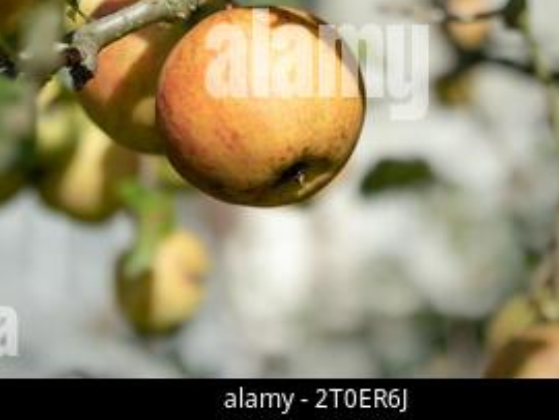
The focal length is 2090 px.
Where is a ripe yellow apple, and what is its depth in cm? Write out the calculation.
Pixel: (259, 106)
Opposite edges: (158, 110), (363, 102)
Size in the image = √((363 - 158)² + (110 - 102)²) = 205 px
Real size ≈ 7.2 cm
Distance = focal length × real size / size in the image = 2090 × 7.2 / 205 = 73.4 cm
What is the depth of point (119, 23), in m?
0.69
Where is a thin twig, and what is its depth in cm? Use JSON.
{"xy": [541, 67], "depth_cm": 100.9}
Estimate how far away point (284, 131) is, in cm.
73.6
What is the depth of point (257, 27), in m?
0.73
